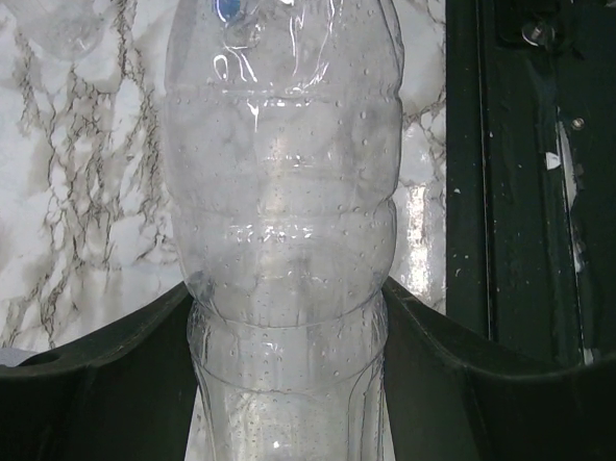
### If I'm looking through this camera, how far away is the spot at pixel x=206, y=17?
3.1 inches

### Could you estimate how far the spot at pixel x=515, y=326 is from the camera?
12.1 inches

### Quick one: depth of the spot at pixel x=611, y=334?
11.8 inches

